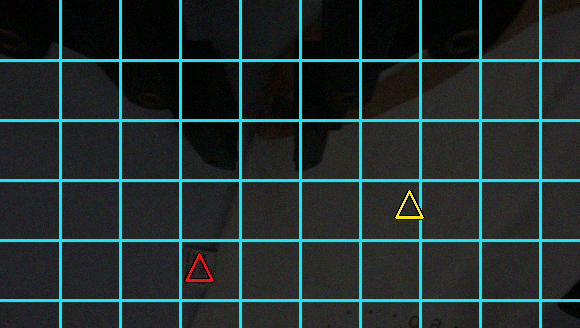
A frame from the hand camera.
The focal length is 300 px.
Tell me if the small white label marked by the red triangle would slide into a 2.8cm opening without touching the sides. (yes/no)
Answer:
Yes.
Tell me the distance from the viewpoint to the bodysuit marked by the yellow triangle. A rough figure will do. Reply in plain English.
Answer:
From the lens, the bodysuit marked by the yellow triangle is about 14cm away.
